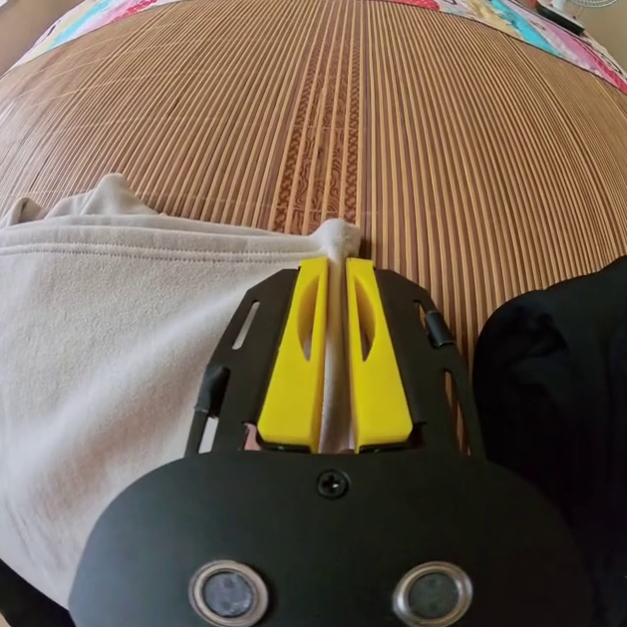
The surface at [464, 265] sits 0.20m from the camera.
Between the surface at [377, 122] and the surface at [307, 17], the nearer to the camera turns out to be the surface at [377, 122].
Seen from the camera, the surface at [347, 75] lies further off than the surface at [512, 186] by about 0.04m.
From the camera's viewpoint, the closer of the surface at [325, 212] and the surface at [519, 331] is the surface at [519, 331].
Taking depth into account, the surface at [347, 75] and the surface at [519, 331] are 0.34m apart.
